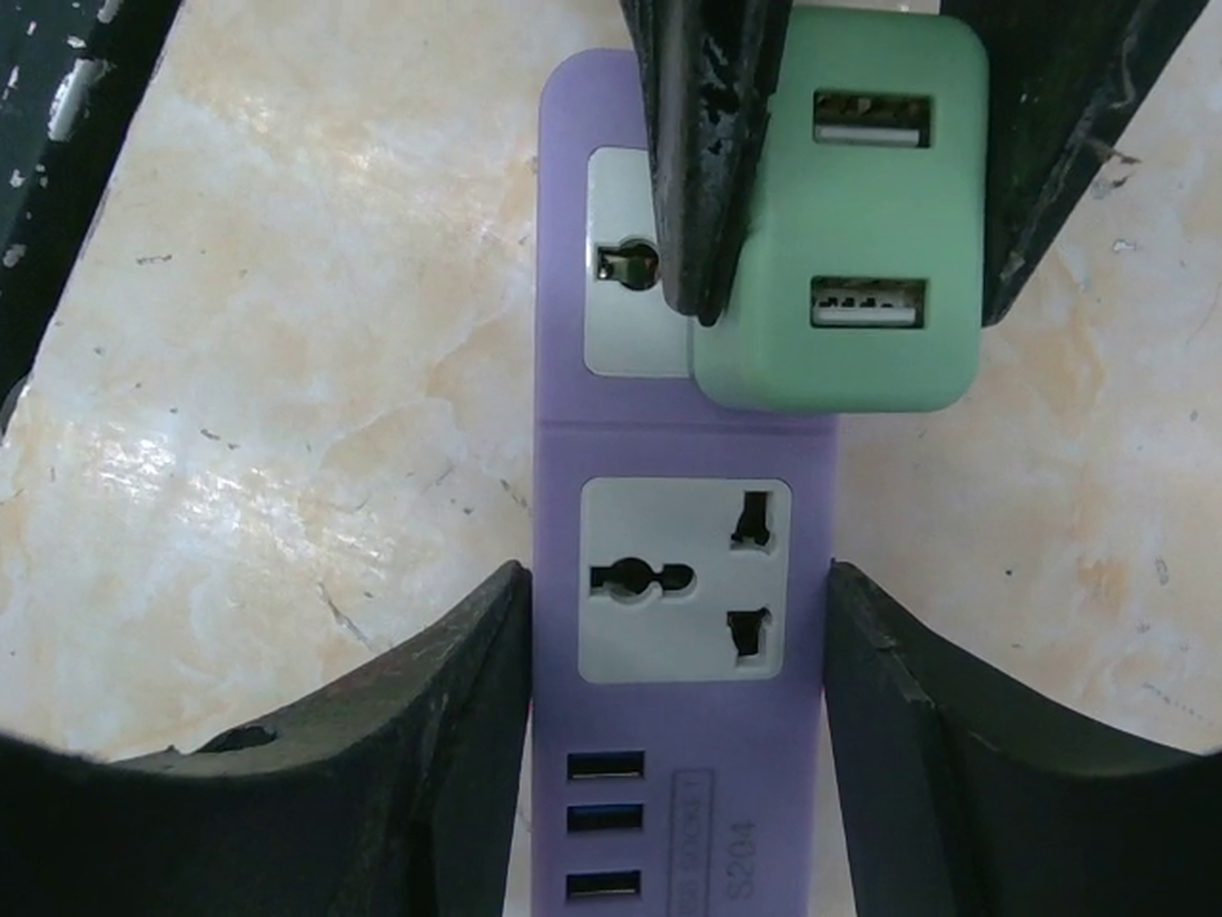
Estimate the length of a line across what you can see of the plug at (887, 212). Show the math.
True size ≈ 2.3 cm
Opposite edges: (751, 208), (982, 215)
Size in pixels = √((982 - 751)² + (215 - 208)²) = 231 px
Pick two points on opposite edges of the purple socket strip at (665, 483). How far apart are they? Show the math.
True size ≈ 4.7 cm
Opposite edges: (536, 482), (834, 485)
Size in pixels = √((834 - 536)² + (485 - 482)²) = 298 px
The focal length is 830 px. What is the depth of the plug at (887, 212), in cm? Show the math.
Distance from the camera = focal length · true size / size in pixels = 830 · 2.3 / 231 = 8.3 cm
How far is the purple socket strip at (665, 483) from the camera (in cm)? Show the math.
Distance from the camera = focal length · true size / size in pixels = 830 · 4.7 / 298 = 13.1 cm
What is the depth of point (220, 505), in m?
0.15
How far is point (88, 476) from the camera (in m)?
0.15
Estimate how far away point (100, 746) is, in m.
0.15
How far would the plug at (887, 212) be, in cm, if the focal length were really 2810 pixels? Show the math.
Distance from the camera = focal length · true size / size in pixels = 2810 · 2.3 / 231 = 28.0 cm
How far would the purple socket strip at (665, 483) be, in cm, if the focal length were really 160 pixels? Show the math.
Distance from the camera = focal length · true size / size in pixels = 160 · 4.7 / 298 = 2.5 cm
